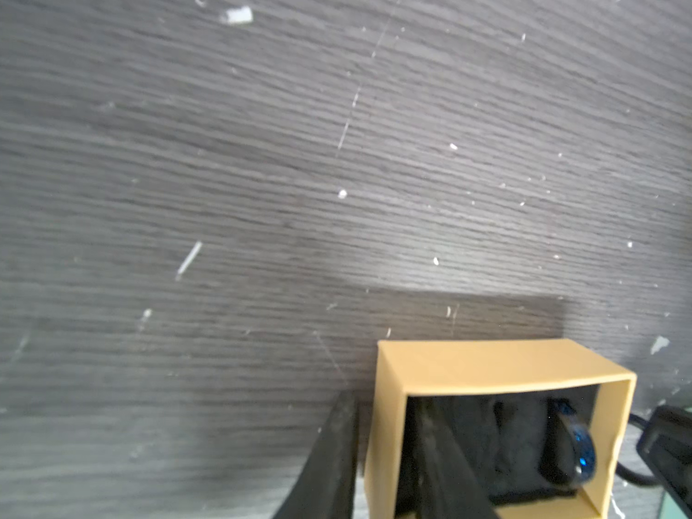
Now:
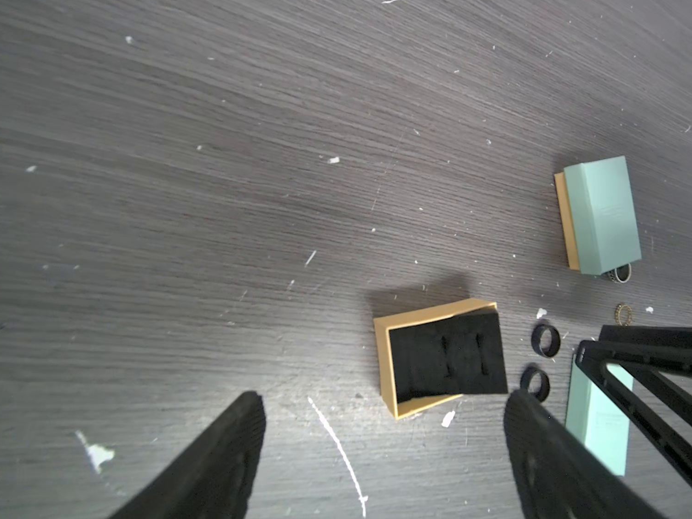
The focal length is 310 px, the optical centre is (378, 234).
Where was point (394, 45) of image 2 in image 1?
out of view
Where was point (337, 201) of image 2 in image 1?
[252, 126]
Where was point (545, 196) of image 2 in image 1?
out of view
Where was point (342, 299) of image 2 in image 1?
[272, 344]
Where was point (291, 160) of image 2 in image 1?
[116, 8]
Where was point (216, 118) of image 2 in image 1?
out of view
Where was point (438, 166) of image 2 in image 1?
[499, 47]
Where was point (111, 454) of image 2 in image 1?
out of view
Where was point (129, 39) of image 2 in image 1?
out of view
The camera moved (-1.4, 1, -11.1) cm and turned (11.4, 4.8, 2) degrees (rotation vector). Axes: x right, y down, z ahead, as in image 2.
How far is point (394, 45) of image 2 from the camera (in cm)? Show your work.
Same point in image 1: out of view, so can't triangulate
Depth by eye ≈ 21.1 cm
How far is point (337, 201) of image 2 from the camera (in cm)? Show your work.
Same point in image 1: (252, 126)
Lens distortion: small
Corrected for the turn = (252, 126) rotated by (-11.4, -4.8, -2) degrees = (225, 194)
Shift in x = 225 - 337 = -112 px
Pixels from centre = 225 - 378 = -153 px
Depth = (focal length · move right - pixels from centre · move ahead) / shift = (310 · (-1.4) - (-153) · (-11.1)) / (-112) = (-434 - 1698.3) / (-112) = -2132.3 / (-112) = 19.0 cm
